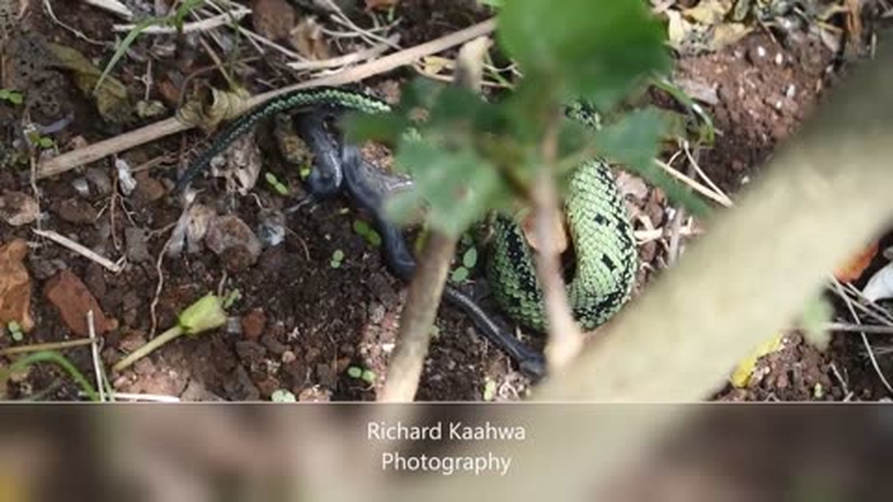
how far apart the small stone at x=77, y=303 and the pebble at x=233, y=242
81 mm
Which of the plant stem at x=551, y=257 or the small stone at x=77, y=303 is the shorter distance from the camera?
The plant stem
How wide should I open the fingers to get around the pebble at x=233, y=242?
19 mm
gripper aperture needed for the small stone at x=77, y=303?
17 mm
